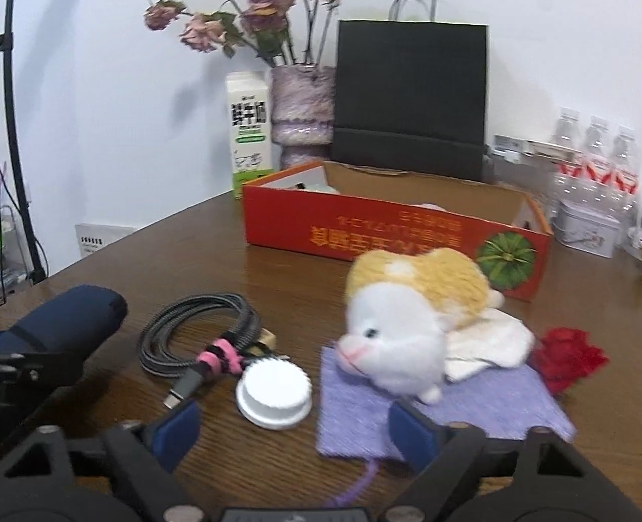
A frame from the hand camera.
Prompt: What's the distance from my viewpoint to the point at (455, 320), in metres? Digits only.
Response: 0.241

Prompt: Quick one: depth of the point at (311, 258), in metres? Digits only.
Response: 0.402

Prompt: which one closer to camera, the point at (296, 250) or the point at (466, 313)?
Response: point at (466, 313)

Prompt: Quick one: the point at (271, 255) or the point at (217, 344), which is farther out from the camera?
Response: point at (271, 255)

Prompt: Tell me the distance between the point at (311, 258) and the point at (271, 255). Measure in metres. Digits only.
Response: 0.045

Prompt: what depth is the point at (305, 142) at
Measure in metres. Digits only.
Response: 0.631

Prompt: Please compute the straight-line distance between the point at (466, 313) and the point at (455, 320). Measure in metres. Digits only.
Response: 0.009

